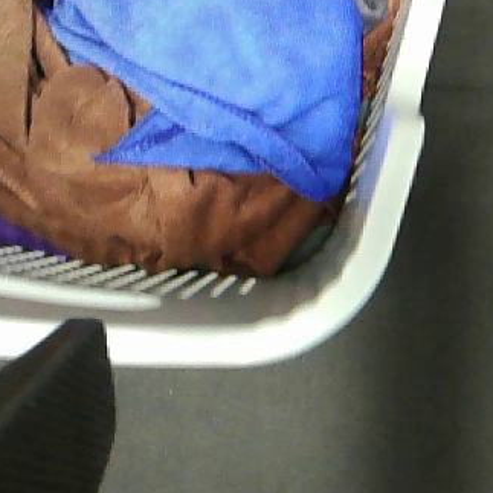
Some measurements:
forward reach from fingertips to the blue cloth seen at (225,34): 0.252 meters
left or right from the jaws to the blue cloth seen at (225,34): left
